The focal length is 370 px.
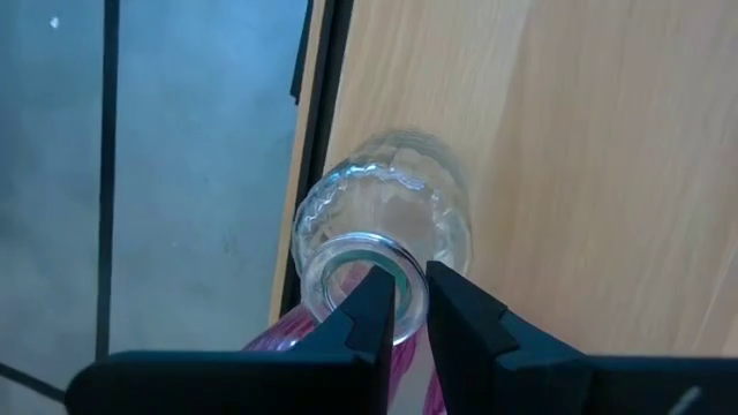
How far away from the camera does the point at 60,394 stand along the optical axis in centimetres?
163.6

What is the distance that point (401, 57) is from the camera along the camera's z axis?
7.47 inches

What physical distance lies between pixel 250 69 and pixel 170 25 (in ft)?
1.11

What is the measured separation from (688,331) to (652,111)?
104 millimetres

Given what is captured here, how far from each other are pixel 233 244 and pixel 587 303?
1218 millimetres

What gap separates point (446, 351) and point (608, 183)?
0.448ft

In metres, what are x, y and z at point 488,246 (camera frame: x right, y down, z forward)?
(0.060, 0.018, 0.193)

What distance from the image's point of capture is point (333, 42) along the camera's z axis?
21.4 cm

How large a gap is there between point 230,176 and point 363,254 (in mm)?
1215

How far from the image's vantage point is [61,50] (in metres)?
1.36

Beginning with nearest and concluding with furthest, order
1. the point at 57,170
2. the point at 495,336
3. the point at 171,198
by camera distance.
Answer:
the point at 495,336 → the point at 171,198 → the point at 57,170

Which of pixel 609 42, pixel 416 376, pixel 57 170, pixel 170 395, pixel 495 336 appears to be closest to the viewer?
pixel 170 395

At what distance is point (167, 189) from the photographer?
51.35 inches

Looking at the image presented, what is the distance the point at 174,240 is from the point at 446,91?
4.502 feet

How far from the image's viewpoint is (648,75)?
161mm

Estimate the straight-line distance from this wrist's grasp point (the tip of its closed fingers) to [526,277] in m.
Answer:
0.11

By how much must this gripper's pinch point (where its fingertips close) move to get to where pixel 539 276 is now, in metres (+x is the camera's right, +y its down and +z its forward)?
(0.074, 0.013, 0.078)

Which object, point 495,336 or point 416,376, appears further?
point 416,376

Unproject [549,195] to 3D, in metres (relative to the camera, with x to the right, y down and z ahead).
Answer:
(0.086, -0.008, 0.181)

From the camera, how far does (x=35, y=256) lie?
61.56 inches

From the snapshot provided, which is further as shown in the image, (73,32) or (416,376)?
(73,32)

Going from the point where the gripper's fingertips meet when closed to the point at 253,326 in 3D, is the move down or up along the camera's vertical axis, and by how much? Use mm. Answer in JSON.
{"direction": "down", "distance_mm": 377}

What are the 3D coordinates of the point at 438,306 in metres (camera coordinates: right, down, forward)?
(0.016, 0.022, 0.088)

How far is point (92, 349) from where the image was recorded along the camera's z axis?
1.54 metres

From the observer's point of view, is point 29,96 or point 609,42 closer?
point 609,42

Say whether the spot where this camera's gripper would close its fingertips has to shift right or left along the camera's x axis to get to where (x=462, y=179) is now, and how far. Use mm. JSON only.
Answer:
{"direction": "right", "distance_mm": 36}

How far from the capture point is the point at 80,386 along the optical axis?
3.5cm
